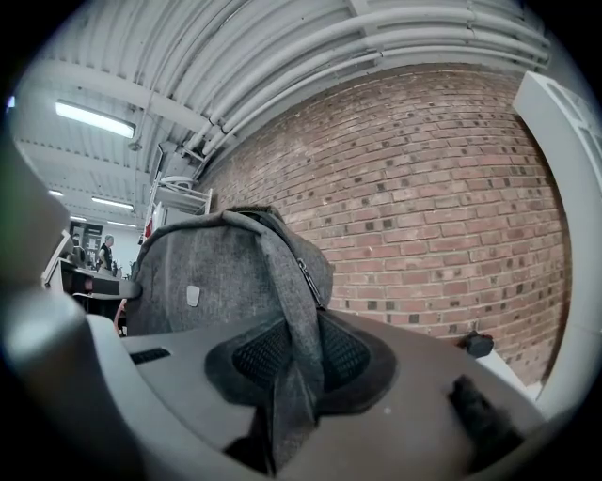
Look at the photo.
Estimate the distance between the camera and pixel (232, 249). Answer in inches.
5.1 inches
what is distance of pixel (354, 224) to the camera
Answer in inches.
25.5 inches
If I'm looking through this camera, how far away is pixel (430, 240) (inches)?
18.4 inches
More than 60 inches between the camera and pixel (267, 186)? Write 1 for yes and 0 for no.
0
Please determine how far apart pixel (267, 186) and pixel (359, 220) are. Answer in inches.
28.3 inches
How far is pixel (296, 152) from where the picture was taken (inches)?
35.3 inches
From this vantage point, how far off is pixel (290, 118) (inches)?
39.4 inches
Could you check if pixel (359, 220) is closer to the camera than 20 inches? Write 1 for yes and 0 for no.
0
